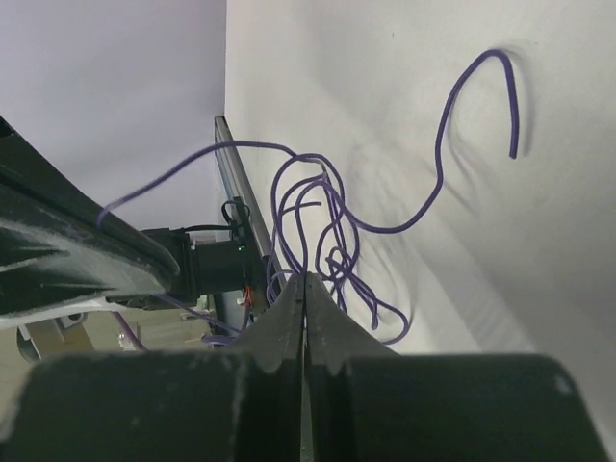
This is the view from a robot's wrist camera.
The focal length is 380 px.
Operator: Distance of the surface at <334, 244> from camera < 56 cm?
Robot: yes
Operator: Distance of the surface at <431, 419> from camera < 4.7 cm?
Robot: yes
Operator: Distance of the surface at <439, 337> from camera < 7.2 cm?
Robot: no
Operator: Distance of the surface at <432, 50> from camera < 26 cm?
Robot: yes
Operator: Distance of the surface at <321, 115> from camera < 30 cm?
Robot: yes
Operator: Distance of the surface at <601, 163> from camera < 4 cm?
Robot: no
